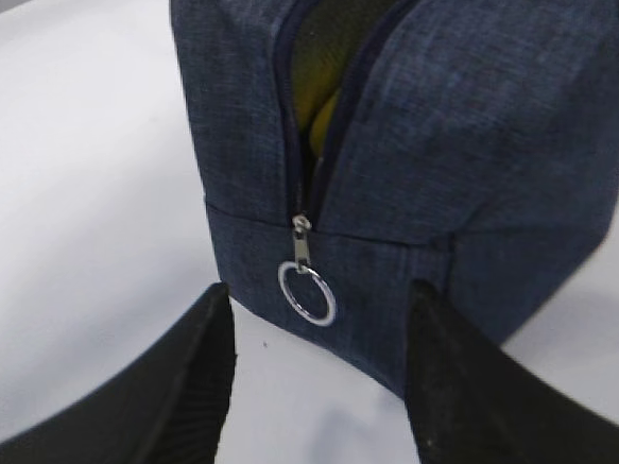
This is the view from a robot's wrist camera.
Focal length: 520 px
[request] Quick one: depth of the spot at (173, 276) (cm)? Number only.
[reply] 32.8
[request] As seen in the photo, which lies farther from the camera: the spot at (279, 339) or the spot at (393, 188)?
[reply] spot at (279, 339)
[request] the depth at the spot at (374, 343) (cm)? Number only.
[reply] 23.1
[request] Tell me which of the spot at (82, 449) and the spot at (547, 52) is more distant from the lens.
[reply] spot at (547, 52)
[request] I'd like to know the distance between the spot at (393, 188) and the spot at (82, 449). In cm, please. Number only.
[reply] 12.3
[request] Find the distance between the spot at (274, 164) and the camera. In cm, please. Number only.
[reply] 18.7
[request] I'm wondering how far the spot at (279, 339) is from the spot at (274, 164). In cm, please. Number only.
[reply] 13.5
